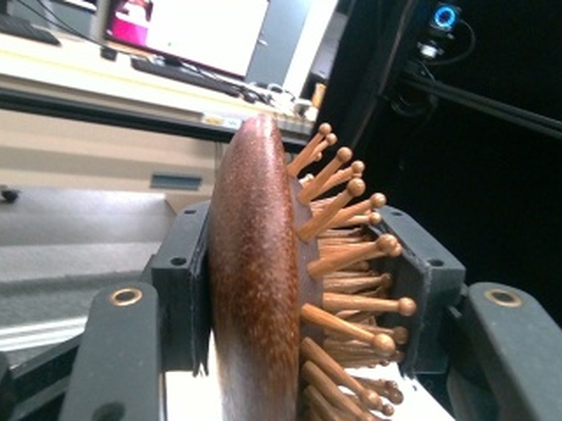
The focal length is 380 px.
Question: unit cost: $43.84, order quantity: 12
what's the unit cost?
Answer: $43.84

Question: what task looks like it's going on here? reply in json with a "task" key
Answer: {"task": "gripping a wooden hairbrush"}

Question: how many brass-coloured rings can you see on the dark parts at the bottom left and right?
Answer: two

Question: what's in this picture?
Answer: a brown wooden hairbrush with wooden bristles is held between dark gripper jaws, with a desk, keyboard and lit monitor in the background.

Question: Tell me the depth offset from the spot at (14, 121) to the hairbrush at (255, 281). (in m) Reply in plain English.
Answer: About -0.994 metres.

